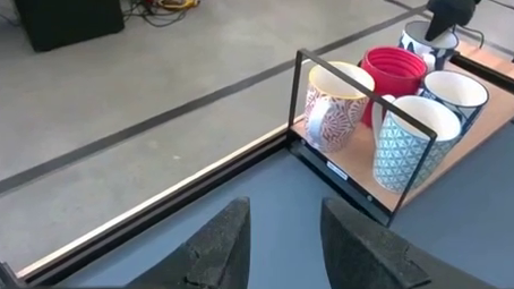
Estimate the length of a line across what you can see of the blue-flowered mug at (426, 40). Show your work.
Actual size ≈ 8.4 cm
Edge pixels: (404, 26), (450, 56)
Size in pixels = √((450 - 404)² + (56 - 26)²) = 55 px
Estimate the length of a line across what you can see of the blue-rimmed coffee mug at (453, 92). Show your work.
Actual size ≈ 8.3 cm
Edge pixels: (432, 72), (478, 116)
Size in pixels = √((478 - 432)² + (116 - 72)²) = 64 px
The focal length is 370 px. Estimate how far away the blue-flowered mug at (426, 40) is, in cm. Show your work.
Distance = focal length × actual size / size in pixels = 370 × 8.4 / 55 = 56.5 cm
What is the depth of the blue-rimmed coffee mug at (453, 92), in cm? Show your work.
Distance = focal length × actual size / size in pixels = 370 × 8.3 / 64 = 48.0 cm
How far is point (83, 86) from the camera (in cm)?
212.6
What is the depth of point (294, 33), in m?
2.78
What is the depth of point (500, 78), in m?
0.78
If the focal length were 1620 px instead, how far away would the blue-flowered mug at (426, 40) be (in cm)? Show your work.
Distance = focal length × actual size / size in pixels = 1620 × 8.4 / 55 = 247.4 cm
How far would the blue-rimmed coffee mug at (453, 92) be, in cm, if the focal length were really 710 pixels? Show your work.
Distance = focal length × actual size / size in pixels = 710 × 8.3 / 64 = 92.1 cm
